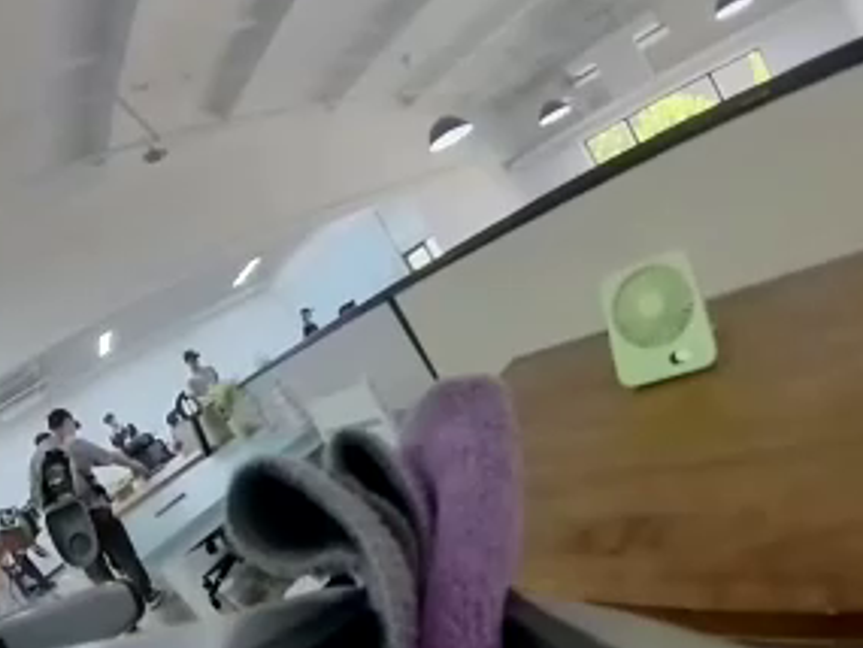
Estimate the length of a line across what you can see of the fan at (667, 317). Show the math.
Physical size ~ 13.0 cm
Opposite edges: (607, 333), (704, 309)
Size in the image = sqrt((704 - 607)**2 + (333 - 309)**2) = 100 px
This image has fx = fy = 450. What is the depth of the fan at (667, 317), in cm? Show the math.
Depth = focal length * physical size / size in the image = 450 * 13.0 / 100 = 58.5 cm
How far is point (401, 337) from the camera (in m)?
1.23
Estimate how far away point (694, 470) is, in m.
0.38
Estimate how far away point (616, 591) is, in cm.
31.2
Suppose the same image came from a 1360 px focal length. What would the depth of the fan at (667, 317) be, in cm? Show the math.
Depth = focal length * physical size / size in the image = 1360 * 13.0 / 100 = 176.8 cm
